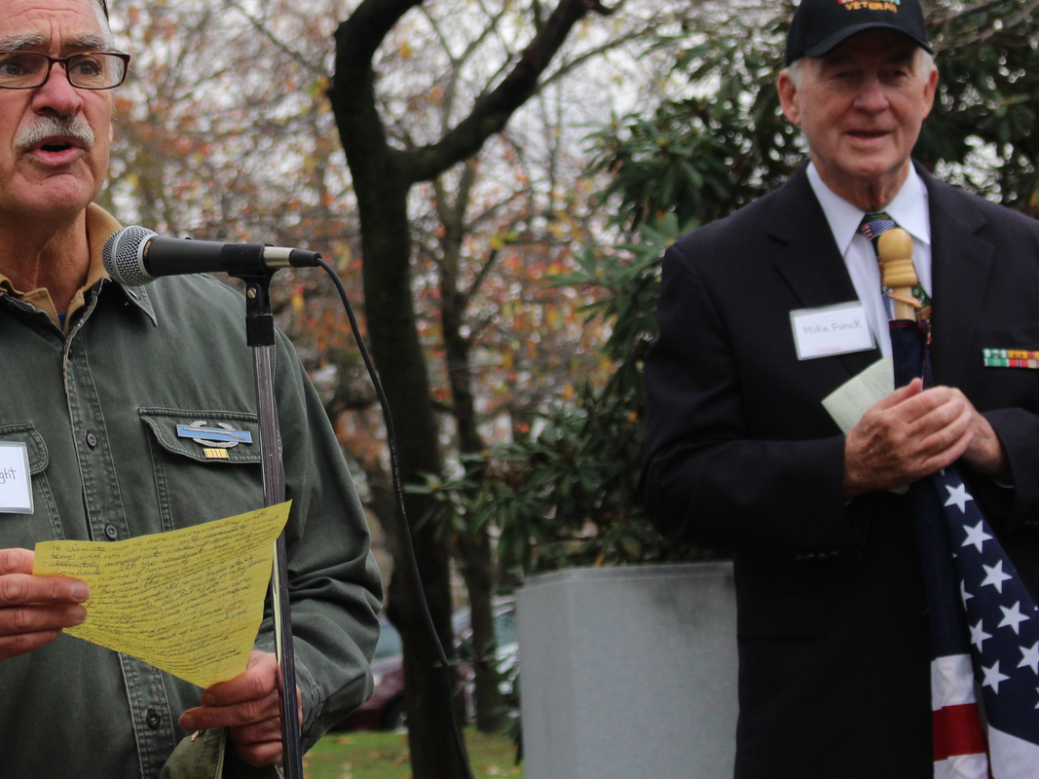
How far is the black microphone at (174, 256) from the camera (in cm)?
217.6
